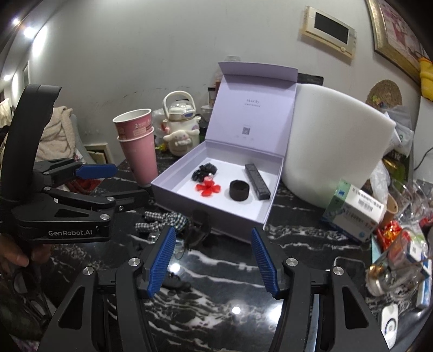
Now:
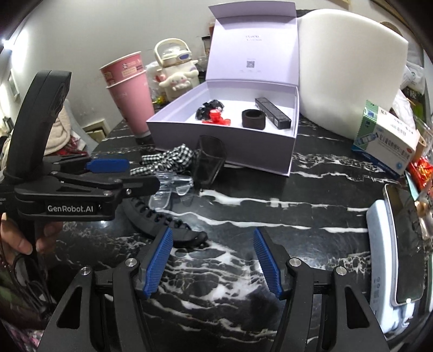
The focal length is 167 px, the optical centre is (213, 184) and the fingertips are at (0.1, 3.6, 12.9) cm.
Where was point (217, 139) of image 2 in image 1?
[206, 213]
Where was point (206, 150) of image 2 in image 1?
[197, 219]
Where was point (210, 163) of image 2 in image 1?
[199, 228]
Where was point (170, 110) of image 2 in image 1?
[171, 171]
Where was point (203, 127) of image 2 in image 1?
[196, 202]
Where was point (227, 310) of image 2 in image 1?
[199, 334]
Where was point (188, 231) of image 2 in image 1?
[178, 281]
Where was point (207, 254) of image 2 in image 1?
[190, 296]
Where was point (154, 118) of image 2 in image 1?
[157, 179]
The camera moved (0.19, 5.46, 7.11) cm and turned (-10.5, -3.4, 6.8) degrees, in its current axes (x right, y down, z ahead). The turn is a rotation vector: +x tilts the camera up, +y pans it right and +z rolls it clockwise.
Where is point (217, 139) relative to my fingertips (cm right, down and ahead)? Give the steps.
In image 1: (206, 213)
Lens distortion: small
Corrected for the turn = (206, 213) rotated by (10.5, 3.4, -6.8) degrees = (218, 182)
Parallax in y = 182 - 139 = 43 px
Pixels from centre = 182 - 184 = -2 px
Depth = (focal length · move down - pixels from centre · move ahead) / parallax = (167 · 5.46 - (-2) · 7.11) / 43 = (911.82 - (-14.22)) / 43 = 926.04 / 43 = 21.5 cm
Right of the camera ≈ 0.6 cm
Down from the camera ≈ -6.0 cm
From the fingertips = (right, down, depth) - fingertips = (0.6, -6.0, 21.5) - (0.1, 3.6, 12.9) = (0.5, -9.6, 8.6) cm
If I closed now, would that point be between the fingertips? no
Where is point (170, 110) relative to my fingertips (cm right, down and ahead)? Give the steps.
In image 1: (171, 171)
Lens distortion: too large to triangulate
Depth by eye ≈ 28.2 cm
Right of the camera ≈ -8.0 cm
Down from the camera ≈ -13.8 cm
From the fingertips = (right, down, depth) - fingertips = (-8.0, -13.8, 28.2) - (0.1, 3.6, 12.9) = (-8.1, -17.4, 15.3) cm
If I closed now, would that point be between the fingertips? no
